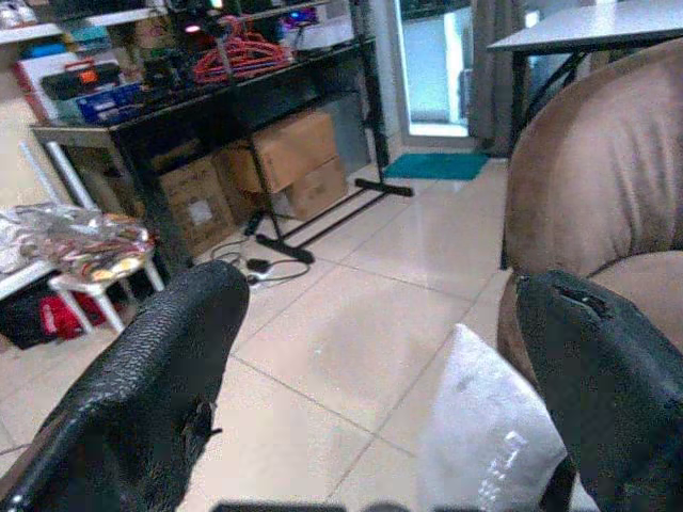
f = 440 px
**Question:** Depth reading at point [604, 331]?
**Answer:** 7.3 cm.

**Question:** Out of point [529, 45] and point [544, 371], which is closer in?
**Answer:** Point [544, 371].

**Question:** Measure how far point [529, 45] and point [623, 468] are from each other.
**Answer:** 120.9 cm.

